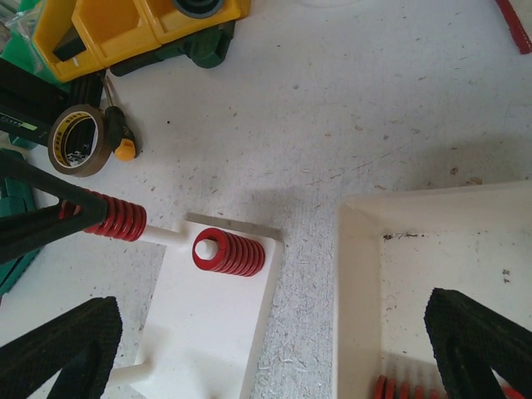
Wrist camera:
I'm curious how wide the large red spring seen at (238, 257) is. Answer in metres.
0.028m
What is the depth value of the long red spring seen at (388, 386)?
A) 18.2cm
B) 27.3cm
A) 18.2cm
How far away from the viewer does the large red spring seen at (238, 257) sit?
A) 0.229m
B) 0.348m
A) 0.229m
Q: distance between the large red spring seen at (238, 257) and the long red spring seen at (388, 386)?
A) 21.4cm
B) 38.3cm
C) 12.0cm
C) 12.0cm
